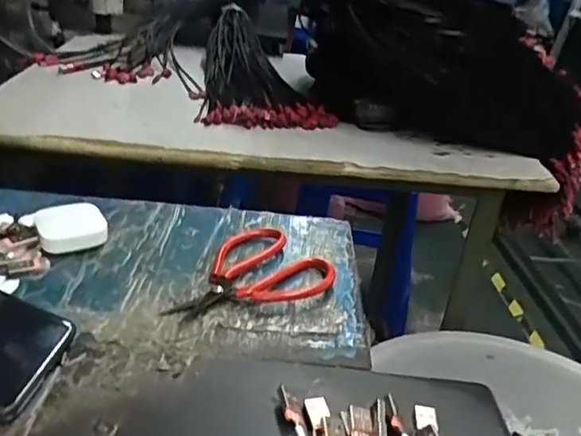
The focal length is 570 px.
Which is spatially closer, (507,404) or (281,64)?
(507,404)

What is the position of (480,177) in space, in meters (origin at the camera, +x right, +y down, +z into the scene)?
(0.241, -0.052, 0.728)

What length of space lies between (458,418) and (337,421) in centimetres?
7.7

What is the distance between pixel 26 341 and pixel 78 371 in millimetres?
34

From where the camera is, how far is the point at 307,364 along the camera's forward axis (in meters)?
0.353

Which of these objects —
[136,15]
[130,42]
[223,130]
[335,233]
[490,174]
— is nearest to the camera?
[335,233]

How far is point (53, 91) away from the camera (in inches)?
34.97

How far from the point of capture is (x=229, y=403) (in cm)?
32.5

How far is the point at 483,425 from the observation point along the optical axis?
1.066ft

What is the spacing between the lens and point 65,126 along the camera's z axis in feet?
2.778

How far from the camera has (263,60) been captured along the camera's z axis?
3.705ft

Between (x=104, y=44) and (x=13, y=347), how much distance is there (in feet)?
3.382

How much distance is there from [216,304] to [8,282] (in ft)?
0.468

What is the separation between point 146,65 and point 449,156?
601 mm

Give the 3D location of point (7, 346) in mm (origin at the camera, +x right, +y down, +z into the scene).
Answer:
(-158, 72, 319)

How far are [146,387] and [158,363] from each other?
0.019 metres

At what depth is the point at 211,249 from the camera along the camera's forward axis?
1.486ft

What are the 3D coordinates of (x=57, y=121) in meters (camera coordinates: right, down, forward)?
(-0.347, -0.144, 0.853)

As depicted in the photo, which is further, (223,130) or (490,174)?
(223,130)

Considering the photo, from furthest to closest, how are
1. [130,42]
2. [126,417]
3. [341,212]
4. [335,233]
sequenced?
[341,212]
[130,42]
[335,233]
[126,417]

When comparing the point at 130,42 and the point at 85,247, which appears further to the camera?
the point at 130,42

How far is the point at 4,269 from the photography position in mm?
401

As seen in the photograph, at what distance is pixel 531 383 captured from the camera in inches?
34.96
